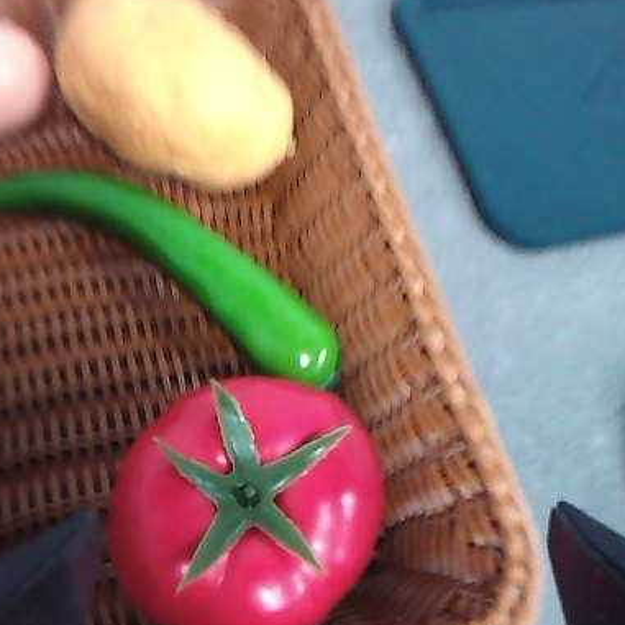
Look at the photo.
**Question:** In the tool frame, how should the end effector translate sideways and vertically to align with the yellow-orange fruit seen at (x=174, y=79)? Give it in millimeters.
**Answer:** 55 mm left / 68 mm up

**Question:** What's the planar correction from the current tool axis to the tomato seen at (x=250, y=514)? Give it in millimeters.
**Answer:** 22 mm left / 40 mm down

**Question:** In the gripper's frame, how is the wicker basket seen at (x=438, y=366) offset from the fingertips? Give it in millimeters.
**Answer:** 36 mm right / 20 mm down / 122 mm forward

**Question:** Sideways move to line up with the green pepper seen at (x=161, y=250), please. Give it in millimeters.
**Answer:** 61 mm left

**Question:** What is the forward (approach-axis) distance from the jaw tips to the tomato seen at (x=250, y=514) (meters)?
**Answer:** 0.065 m

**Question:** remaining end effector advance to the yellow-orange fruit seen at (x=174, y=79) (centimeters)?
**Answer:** 17.6 cm

